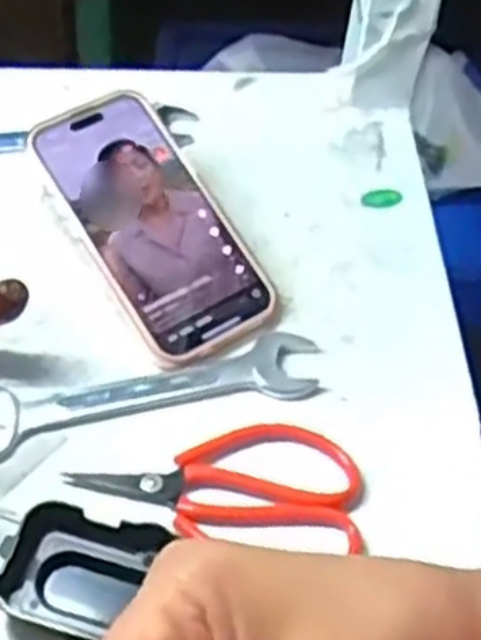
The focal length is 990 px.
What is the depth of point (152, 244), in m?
0.510
